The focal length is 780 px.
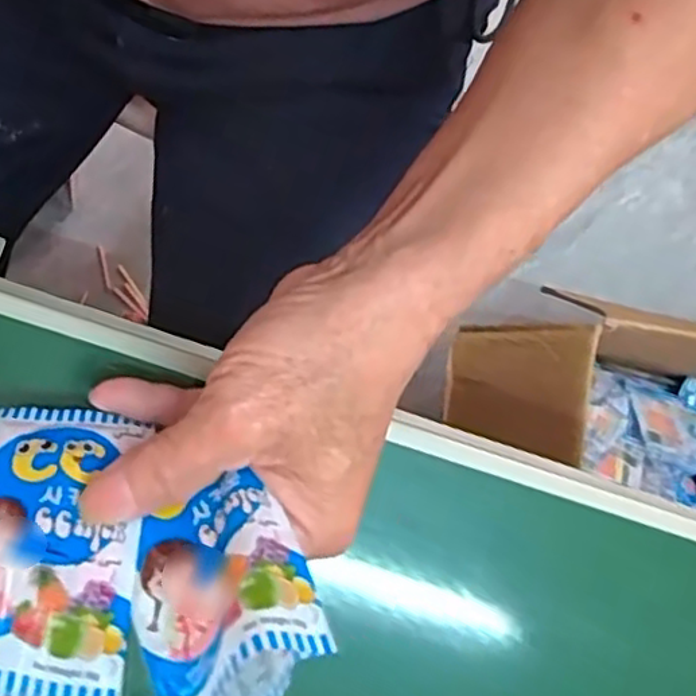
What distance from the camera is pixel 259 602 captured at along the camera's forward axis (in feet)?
0.76

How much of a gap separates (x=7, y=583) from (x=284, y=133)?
1.078ft

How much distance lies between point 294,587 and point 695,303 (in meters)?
1.03

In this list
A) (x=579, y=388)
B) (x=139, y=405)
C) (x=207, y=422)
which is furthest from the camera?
(x=579, y=388)

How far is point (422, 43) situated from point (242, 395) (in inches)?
10.94

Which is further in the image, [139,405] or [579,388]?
[579,388]

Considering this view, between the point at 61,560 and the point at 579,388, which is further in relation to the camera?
the point at 579,388

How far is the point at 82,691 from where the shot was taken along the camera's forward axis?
9.32 inches

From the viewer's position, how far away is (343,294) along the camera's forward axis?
0.865ft

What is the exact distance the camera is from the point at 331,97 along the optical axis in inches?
18.80

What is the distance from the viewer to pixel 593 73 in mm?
296

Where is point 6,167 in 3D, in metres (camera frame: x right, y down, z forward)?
(-0.238, -0.125, 0.499)

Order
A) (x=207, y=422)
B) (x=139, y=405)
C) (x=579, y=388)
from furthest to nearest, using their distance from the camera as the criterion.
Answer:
(x=579, y=388), (x=139, y=405), (x=207, y=422)

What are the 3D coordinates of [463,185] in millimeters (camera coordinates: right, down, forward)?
(40, -60, 288)

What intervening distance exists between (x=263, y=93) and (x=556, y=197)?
25.0 cm

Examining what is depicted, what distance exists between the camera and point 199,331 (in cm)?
50.4

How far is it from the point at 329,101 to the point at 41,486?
309 millimetres

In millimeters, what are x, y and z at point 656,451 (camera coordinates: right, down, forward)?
(331, 105, 971)

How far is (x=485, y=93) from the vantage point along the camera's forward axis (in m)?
0.32

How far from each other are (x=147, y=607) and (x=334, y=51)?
1.113 ft

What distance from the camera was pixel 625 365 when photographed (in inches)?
41.85

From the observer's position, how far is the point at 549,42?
1.025 feet
